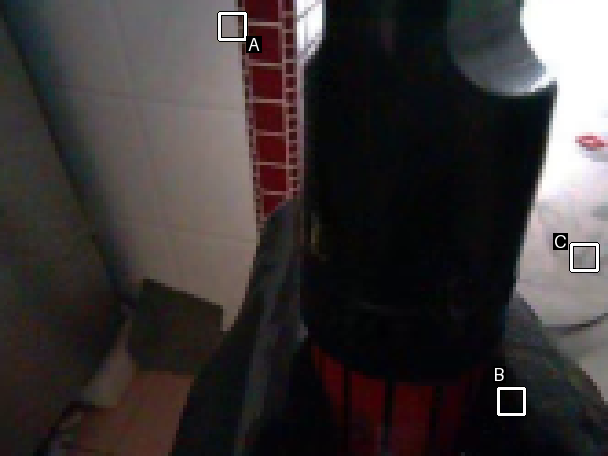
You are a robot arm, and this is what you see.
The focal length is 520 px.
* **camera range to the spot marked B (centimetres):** 6
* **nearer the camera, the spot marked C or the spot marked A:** spot marked A
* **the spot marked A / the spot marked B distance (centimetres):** 69
